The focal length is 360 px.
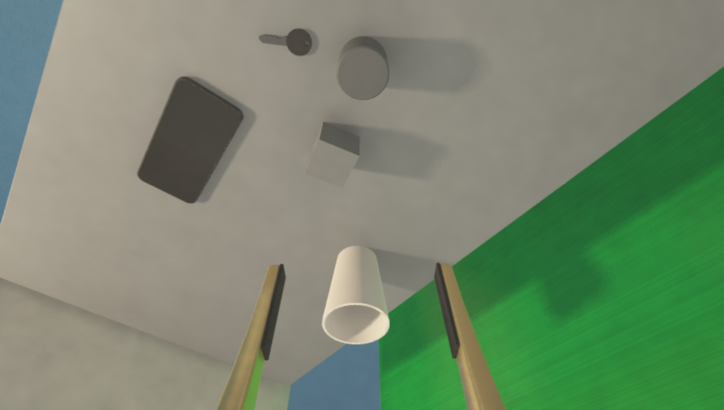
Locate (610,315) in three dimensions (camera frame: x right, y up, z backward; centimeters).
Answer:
(39.1, -17.4, -57.4)

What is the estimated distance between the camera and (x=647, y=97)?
38.3cm

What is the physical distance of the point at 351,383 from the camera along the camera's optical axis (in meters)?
2.247

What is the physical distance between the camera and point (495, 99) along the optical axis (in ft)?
1.261

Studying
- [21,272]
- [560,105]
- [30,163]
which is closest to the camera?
[560,105]

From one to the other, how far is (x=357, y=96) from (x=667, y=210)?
1.856ft

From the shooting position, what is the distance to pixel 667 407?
46.4cm

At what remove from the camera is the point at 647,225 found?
1.966ft

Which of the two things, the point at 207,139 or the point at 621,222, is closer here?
the point at 207,139

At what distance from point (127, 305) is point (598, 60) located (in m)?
0.723

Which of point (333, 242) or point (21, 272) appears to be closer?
point (333, 242)

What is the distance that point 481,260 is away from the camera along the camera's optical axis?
0.862 metres

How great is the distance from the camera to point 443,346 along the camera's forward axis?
2.677 ft

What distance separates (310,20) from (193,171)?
219mm

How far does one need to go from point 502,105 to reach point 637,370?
16.87 inches

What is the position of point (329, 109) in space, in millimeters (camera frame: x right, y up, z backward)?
(-34, 102, -392)

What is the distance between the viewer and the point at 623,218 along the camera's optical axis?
638mm
